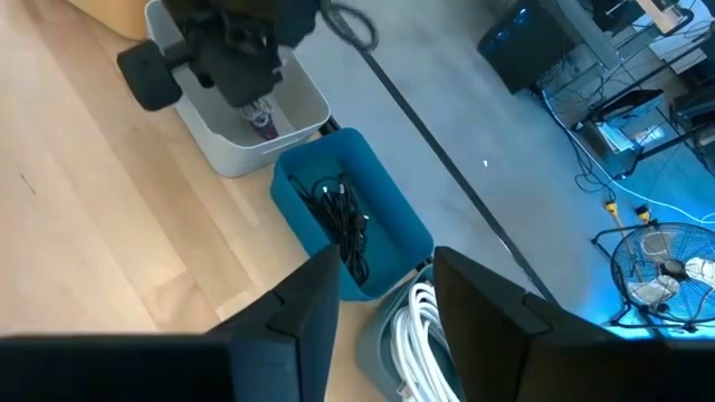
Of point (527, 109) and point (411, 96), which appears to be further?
point (527, 109)

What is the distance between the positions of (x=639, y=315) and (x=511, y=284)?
2655 mm

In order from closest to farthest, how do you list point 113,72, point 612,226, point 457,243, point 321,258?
point 321,258 → point 113,72 → point 457,243 → point 612,226

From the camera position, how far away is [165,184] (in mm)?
386

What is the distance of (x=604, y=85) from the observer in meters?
2.79

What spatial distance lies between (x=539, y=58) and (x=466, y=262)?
9.117ft

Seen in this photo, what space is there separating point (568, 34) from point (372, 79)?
4.470ft

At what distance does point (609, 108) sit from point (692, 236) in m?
1.10

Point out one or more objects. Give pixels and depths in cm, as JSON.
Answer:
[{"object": "blue bin", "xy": [390, 218], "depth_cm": 47.7}]

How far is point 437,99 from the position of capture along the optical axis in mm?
2112

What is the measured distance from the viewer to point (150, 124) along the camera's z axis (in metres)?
0.41

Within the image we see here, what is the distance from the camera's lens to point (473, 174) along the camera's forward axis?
1.98 m

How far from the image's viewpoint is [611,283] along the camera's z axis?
217.4cm

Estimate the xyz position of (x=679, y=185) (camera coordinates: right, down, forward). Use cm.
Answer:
(287.3, -11.7, 318.1)

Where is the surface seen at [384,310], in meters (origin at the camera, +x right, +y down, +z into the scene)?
(0.032, 0.121, 0.393)

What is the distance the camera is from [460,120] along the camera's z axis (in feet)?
7.02

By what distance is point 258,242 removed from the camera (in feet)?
1.34

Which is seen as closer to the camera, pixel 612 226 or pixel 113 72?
pixel 113 72
